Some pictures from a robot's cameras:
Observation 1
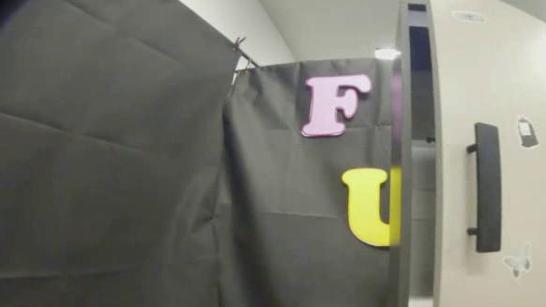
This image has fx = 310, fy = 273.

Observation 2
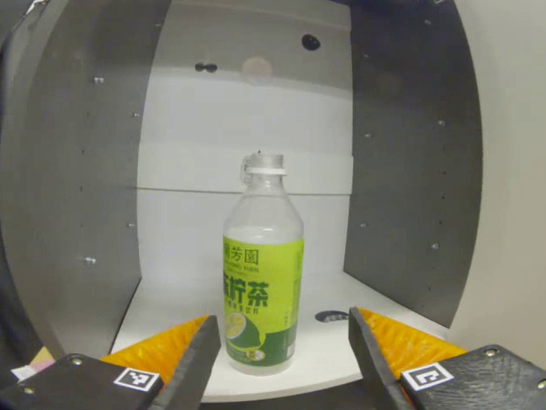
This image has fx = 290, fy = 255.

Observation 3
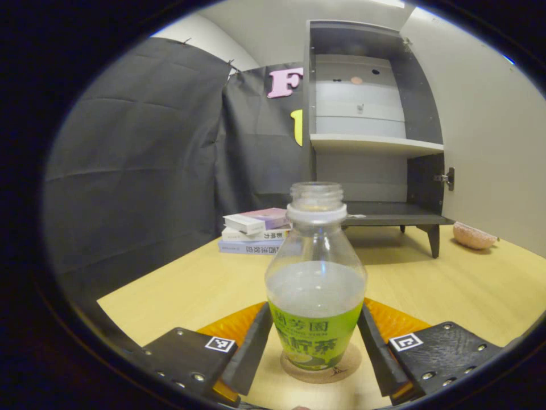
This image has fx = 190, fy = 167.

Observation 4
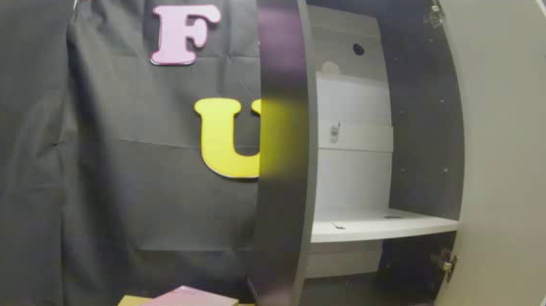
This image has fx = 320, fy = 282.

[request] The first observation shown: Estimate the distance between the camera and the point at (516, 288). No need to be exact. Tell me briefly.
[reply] About 196 mm.
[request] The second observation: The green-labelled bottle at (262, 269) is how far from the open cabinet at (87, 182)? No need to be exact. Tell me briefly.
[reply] 162 mm or so.
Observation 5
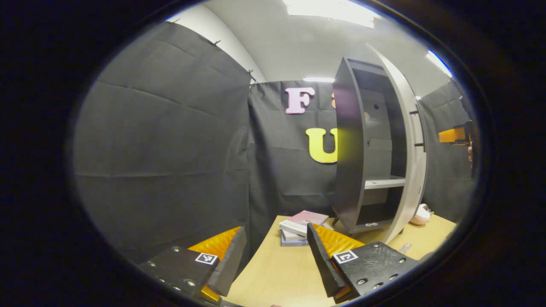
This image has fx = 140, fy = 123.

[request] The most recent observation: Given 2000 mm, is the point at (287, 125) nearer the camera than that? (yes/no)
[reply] Yes
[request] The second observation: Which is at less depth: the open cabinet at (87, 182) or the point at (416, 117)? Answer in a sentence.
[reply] The open cabinet at (87, 182) sits closer.
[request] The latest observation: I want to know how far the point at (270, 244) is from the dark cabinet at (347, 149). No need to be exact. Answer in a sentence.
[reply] I'd say 614 mm.
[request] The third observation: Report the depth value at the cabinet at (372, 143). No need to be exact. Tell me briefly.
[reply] Roughly 343 mm from the viewpoint.
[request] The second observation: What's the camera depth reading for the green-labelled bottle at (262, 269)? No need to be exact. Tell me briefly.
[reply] Depth: 197 mm.
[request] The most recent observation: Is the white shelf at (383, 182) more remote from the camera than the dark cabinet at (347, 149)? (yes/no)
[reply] No
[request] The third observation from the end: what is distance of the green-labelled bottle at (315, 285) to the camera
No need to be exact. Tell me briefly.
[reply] 87 mm, roughly.
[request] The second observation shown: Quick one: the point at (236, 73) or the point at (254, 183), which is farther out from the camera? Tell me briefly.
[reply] Probably the point at (236, 73).
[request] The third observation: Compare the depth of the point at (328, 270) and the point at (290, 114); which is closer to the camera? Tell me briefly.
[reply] Closer: the point at (328, 270)
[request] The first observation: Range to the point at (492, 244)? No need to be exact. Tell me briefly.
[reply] Close to 169 mm.
